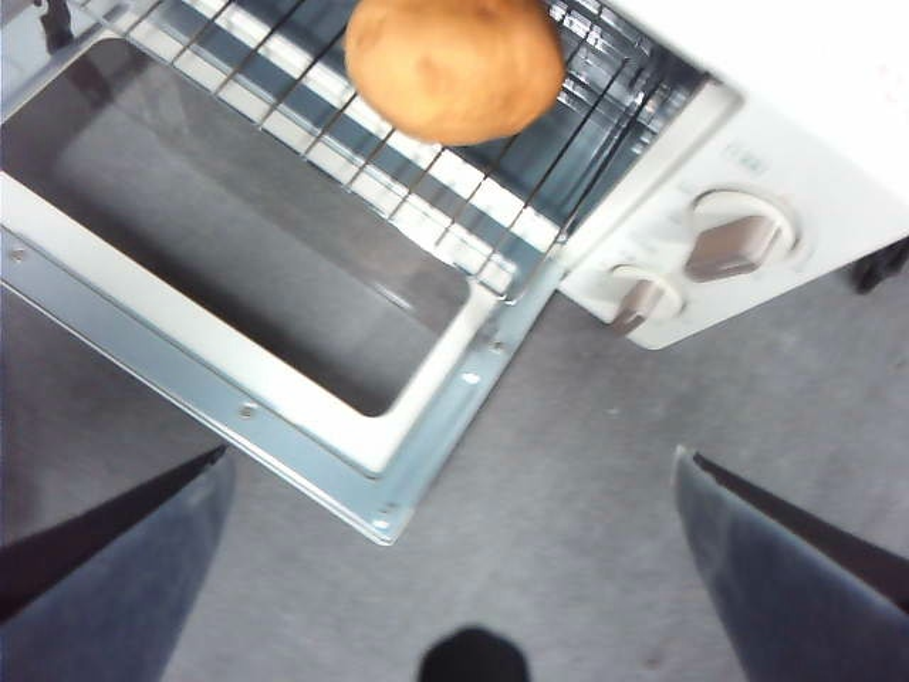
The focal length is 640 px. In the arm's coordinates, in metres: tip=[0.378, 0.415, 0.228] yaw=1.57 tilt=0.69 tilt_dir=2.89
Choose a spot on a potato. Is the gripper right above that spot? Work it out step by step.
Potato: pixel (455, 64)
Spot straight below the gripper: (387, 497)
Error right in the image: about 0.006 m
Error up in the image: about 0.144 m
Image right, in the arm's axes = (cos(yaw), sin(yaw)) = (cos(1.57), sin(1.57)) = (0.001, 1.000)
Image up, in the arm's axes = (-sin(yaw), cos(yaw)) = (-1.000, 0.001)
Move = error right * image right + error up * image up = 0.006 * (0.001, 1.000) + 0.144 * (-1.000, 0.001) = (-0.144, 0.006) m
Goal = tip + move = (0.378, 0.415) + (-0.144, 0.006) = (0.234, 0.421) m
Length of the move = sqrt((-0.144)^2 + 0.006^2) = 0.144 m
Lined up (within 0.02 m)? 0.144 >= 0.02, so no
